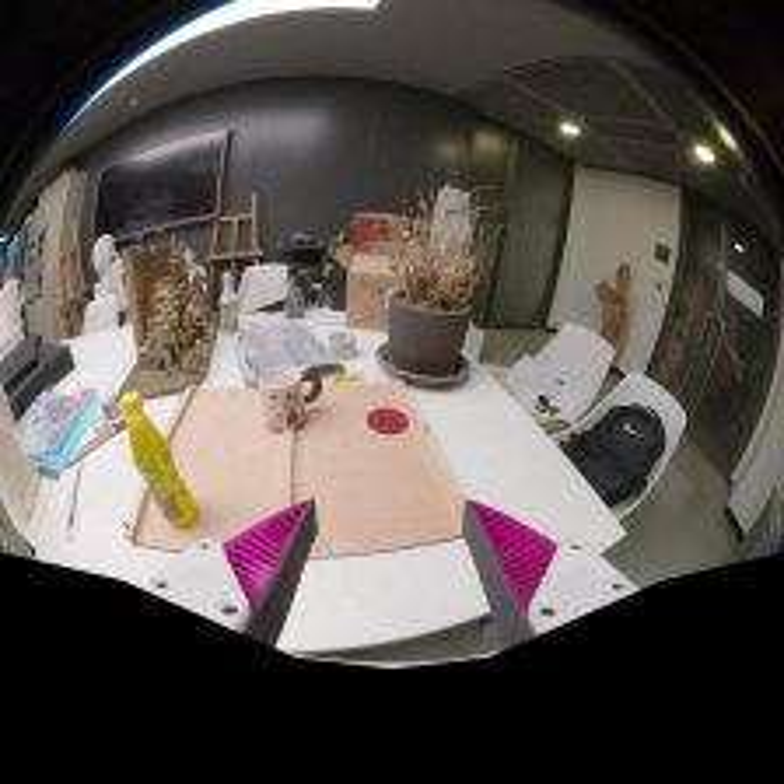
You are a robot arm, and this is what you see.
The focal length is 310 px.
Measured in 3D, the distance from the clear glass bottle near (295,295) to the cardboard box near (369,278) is 0.310m.
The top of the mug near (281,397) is 0.108m above the table.
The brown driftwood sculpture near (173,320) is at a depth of 0.634m.
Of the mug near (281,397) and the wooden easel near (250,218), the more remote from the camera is the wooden easel.
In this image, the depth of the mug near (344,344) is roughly 0.870m.
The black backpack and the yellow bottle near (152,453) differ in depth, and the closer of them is the yellow bottle.
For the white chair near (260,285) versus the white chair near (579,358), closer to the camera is the white chair near (579,358).
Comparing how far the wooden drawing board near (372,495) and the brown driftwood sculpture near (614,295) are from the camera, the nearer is the wooden drawing board.
